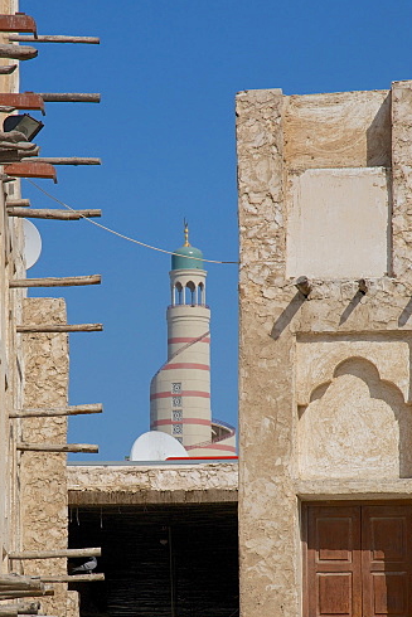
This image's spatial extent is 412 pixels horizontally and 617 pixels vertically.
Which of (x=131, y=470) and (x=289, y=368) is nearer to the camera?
(x=289, y=368)

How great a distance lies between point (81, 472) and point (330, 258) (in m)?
5.61

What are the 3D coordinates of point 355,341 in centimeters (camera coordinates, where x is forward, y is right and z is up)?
(1673, 144, -32)

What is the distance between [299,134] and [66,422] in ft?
18.1

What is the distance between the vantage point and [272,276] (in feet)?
55.5

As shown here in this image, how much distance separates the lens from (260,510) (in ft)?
53.7

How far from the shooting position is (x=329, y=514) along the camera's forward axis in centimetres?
1669

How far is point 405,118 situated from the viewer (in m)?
17.1

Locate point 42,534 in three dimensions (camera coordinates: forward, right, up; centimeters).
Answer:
(2025, -193, -267)

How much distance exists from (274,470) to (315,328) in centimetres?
143

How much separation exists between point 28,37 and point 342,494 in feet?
19.5

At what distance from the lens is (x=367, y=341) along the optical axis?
1674 cm

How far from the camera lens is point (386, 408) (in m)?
16.7

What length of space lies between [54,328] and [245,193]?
3.23 metres

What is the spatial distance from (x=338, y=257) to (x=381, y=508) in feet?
8.14

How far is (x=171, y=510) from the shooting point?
72.0 ft

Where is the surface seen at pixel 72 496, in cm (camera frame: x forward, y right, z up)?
(2115, -164, -232)

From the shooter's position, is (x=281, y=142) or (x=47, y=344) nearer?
(x=281, y=142)

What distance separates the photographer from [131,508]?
71.7 feet

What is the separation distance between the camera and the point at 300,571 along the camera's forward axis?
1645 centimetres

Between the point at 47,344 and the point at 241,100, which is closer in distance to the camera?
the point at 241,100
